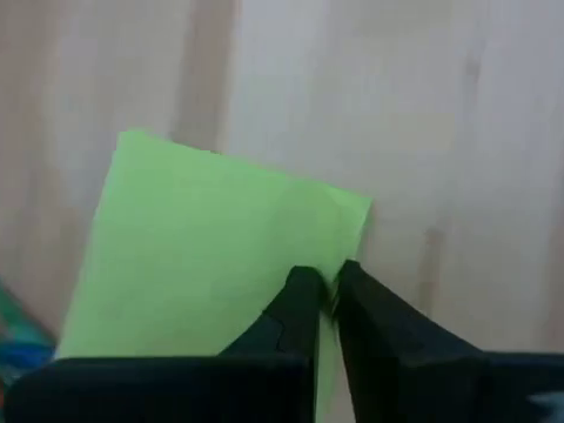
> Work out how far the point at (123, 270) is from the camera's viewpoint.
Around 11.3 cm
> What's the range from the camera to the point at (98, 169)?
Around 11.8 cm
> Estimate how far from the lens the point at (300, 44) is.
Around 11.5 cm
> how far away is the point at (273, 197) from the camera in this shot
Around 11.2 cm
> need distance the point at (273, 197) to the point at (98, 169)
Around 5.5 cm
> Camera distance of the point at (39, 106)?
Around 12.0 cm
